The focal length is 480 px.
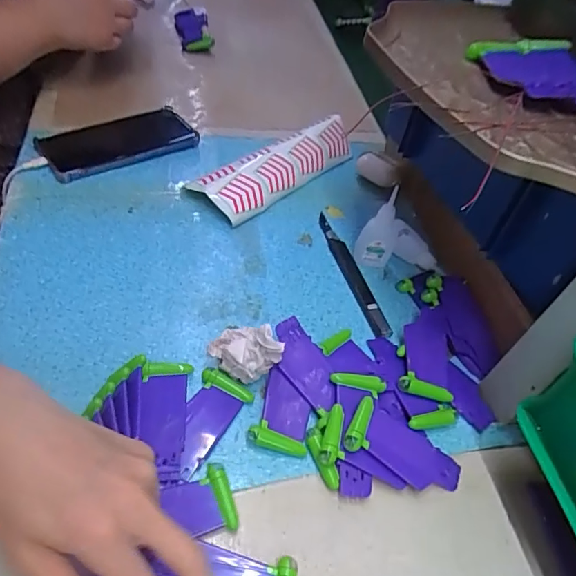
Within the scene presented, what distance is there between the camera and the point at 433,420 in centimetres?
36.6

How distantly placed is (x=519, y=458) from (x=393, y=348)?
0.409 ft

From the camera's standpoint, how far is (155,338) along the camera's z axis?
0.388 meters

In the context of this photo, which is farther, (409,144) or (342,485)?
(409,144)

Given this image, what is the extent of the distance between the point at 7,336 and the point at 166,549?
0.227 metres

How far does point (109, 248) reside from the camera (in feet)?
1.453

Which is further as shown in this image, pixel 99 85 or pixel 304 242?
pixel 99 85

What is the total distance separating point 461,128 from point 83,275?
1.052 feet

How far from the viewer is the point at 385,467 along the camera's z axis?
0.328 metres

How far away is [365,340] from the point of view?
0.415 meters

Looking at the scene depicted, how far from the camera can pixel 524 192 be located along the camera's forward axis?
0.355 metres

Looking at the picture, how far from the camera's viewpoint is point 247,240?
0.476m

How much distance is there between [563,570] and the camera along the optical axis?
311mm

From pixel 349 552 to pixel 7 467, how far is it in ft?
0.686

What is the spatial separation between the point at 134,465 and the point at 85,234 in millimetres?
269

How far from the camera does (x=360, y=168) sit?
563 mm

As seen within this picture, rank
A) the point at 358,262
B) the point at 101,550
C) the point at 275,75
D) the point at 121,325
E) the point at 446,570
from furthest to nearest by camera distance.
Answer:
the point at 275,75 → the point at 358,262 → the point at 121,325 → the point at 446,570 → the point at 101,550

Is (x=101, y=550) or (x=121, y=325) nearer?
(x=101, y=550)

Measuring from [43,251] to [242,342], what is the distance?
21.5 cm

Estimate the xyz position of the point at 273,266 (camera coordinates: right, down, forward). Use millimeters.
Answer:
(-14, -20, 462)

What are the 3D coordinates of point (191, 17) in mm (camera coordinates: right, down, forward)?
(-143, -399, 727)

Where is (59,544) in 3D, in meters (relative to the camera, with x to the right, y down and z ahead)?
(-0.108, 0.121, 0.217)

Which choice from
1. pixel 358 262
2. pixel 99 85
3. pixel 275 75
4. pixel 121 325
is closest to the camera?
pixel 121 325
